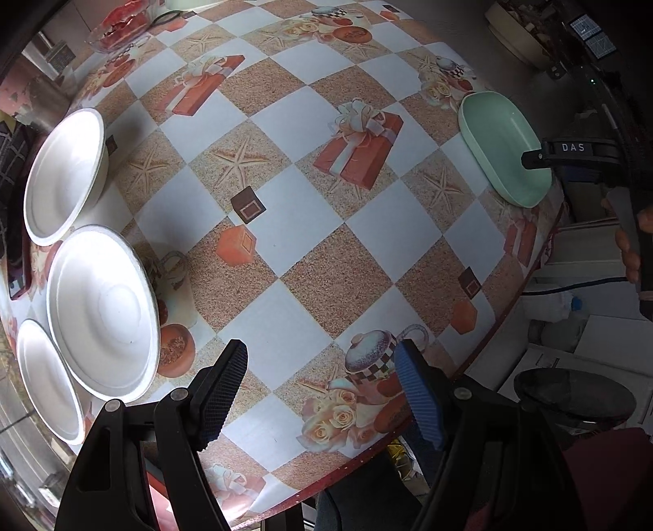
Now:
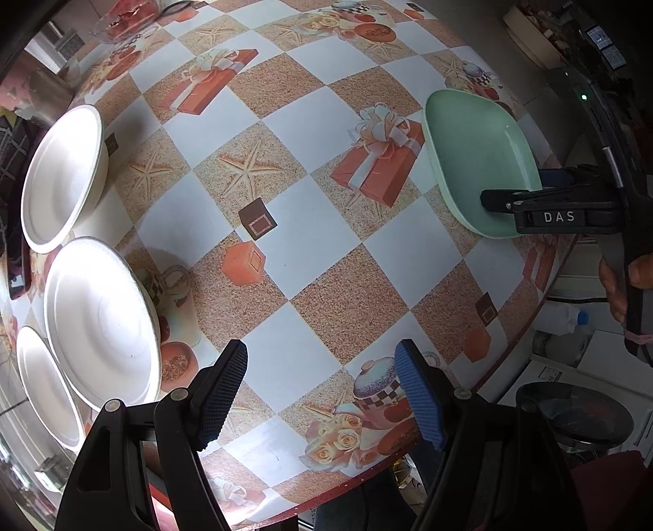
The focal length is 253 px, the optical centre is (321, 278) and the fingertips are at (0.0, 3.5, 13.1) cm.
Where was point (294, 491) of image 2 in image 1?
[294, 475]
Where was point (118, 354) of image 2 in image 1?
[118, 341]
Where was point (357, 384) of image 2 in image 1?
[348, 358]
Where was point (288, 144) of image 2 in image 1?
[274, 138]
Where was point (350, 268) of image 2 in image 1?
[334, 246]
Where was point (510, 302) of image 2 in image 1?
[493, 275]
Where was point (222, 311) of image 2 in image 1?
[217, 291]
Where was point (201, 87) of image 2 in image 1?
[193, 91]
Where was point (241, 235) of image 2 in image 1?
[233, 220]
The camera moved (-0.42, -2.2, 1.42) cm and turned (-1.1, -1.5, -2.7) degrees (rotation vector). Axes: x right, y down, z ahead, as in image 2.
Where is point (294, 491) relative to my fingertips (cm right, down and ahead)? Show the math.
In image 1: (294, 475)
Lens distortion: too large to triangulate
Depth by eye ≈ 19.3 cm
Right of the camera ≈ -2.8 cm
Down from the camera ≈ 22.3 cm
Offset = (right, down, depth) - fingertips = (-2.8, 22.3, 19.3) - (0.0, 3.5, 13.1) = (-2.8, 18.8, 6.2) cm
Between the fingers? no
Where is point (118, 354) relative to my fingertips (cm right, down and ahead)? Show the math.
In image 1: (118, 341)
Lens distortion: too large to triangulate
Depth by eye ≈ 16.9 cm
Right of the camera ≈ -18.8 cm
Down from the camera ≈ 7.1 cm
Offset = (right, down, depth) - fingertips = (-18.8, 7.1, 16.9) - (0.0, 3.5, 13.1) = (-18.8, 3.6, 3.8) cm
Between the fingers? no
